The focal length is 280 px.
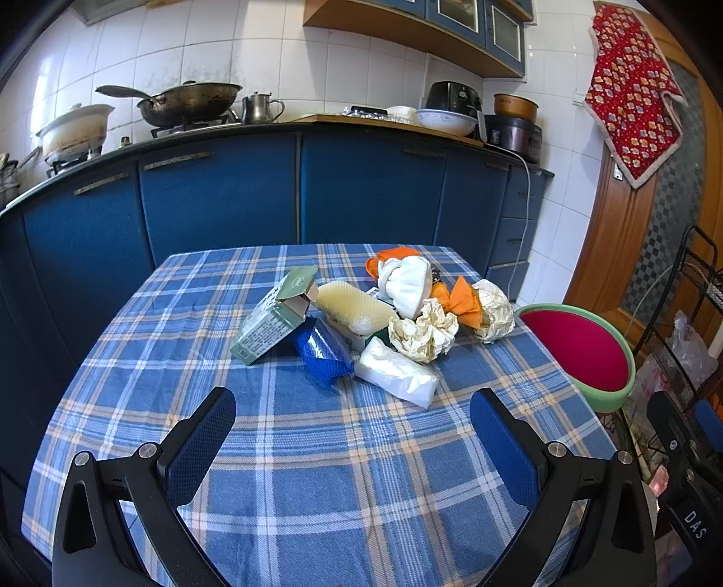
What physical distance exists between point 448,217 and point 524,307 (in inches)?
22.33

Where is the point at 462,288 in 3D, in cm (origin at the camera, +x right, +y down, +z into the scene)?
(10.9, -2.1, 26.7)

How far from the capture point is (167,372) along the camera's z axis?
22.7cm

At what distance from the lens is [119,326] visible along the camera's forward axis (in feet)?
0.903

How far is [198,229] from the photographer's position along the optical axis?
0.556 meters

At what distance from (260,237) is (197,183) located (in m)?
0.210

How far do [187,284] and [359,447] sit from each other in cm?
35.0

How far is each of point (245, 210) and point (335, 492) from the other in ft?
2.002

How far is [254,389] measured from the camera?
0.737ft

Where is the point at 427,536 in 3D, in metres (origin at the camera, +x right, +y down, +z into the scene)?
(0.045, 0.142, 0.126)

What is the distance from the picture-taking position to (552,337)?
438 mm

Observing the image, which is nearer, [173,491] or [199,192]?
[173,491]

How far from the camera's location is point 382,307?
10.56 inches

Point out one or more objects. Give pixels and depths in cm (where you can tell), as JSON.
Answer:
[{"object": "blue mesh wad", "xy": [323, 355]}, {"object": "blue plaid table", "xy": [316, 474], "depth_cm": 16.4}, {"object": "white tissue pack", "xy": [396, 373], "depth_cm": 21.8}, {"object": "white paper ball", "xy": [495, 312], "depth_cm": 26.1}, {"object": "green carton", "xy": [271, 323], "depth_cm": 21.8}, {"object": "yellow foam roll", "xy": [357, 307], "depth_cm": 26.4}]

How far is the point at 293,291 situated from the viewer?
8.35 inches

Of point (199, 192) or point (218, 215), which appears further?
point (218, 215)

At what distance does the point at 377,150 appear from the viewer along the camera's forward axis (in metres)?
0.649

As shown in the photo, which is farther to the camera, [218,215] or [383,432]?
[218,215]
